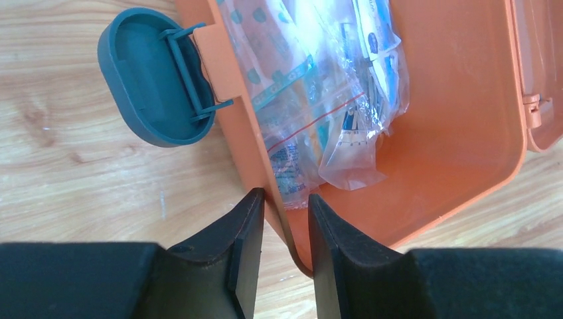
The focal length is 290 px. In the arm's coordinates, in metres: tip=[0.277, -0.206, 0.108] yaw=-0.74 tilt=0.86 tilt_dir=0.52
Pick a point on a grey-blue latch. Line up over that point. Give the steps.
Grey-blue latch: at (149, 60)
Where the gripper would land: (246, 176)
Offset right in the picture ≈ -0.062 m
Offset up in the picture ≈ 0.058 m
Picture right, in the arm's axes = (cos(yaw), sin(yaw)) = (cos(-0.74), sin(-0.74)) = (0.738, -0.674)
Picture up, in the arm's axes = (-sin(yaw), cos(yaw)) = (0.674, 0.738)
Move = offset right × picture right + offset up × picture up = -0.062 × (0.738, -0.674) + 0.058 × (0.674, 0.738) = (-0.007, 0.085) m
Target = tip + move = (0.277, -0.206) + (-0.007, 0.085) = (0.270, -0.121) m
Distance to move = √((-0.007)² + 0.085²) = 0.085 m
Lined up before the move (within 0.02 m)? 0.085 ≥ 0.02, so no
